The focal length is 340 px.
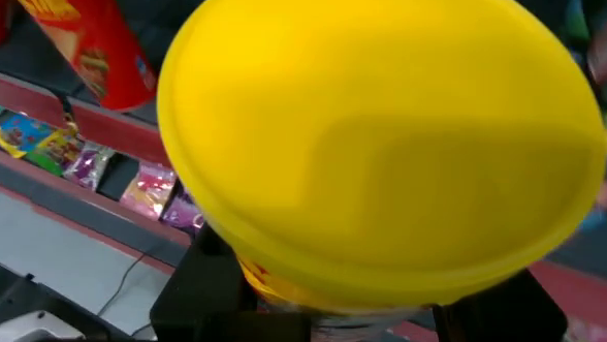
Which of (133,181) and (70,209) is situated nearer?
(133,181)

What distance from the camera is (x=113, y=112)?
353 millimetres

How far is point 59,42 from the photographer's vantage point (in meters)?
0.277

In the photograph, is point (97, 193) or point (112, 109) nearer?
point (112, 109)

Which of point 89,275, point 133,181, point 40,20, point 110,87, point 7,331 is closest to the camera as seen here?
point 40,20

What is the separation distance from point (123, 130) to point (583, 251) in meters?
0.420

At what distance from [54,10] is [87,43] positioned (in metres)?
0.031

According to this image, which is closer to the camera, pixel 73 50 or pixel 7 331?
pixel 73 50

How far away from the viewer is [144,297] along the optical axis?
114.6 cm

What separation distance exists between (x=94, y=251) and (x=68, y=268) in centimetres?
9.6

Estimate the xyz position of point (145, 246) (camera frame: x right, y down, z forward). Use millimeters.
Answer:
(-518, 248, 1125)

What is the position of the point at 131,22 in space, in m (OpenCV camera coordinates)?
(-0.225, -0.196, 0.446)

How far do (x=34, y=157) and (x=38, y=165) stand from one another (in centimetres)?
2.9

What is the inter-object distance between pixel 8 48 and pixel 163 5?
19.3 centimetres

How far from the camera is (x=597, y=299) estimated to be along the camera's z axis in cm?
24.6

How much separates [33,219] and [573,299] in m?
1.594

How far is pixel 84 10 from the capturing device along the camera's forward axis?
0.261m

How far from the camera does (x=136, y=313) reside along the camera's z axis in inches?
44.40

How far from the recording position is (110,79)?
31.2 centimetres

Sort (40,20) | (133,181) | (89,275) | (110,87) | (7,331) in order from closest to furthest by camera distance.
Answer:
1. (40,20)
2. (110,87)
3. (7,331)
4. (133,181)
5. (89,275)

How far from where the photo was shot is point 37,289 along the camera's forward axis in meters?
0.423

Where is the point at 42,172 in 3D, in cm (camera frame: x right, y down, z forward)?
(-64.1, 0.2, 84.6)

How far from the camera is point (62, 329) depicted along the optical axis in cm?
39.0
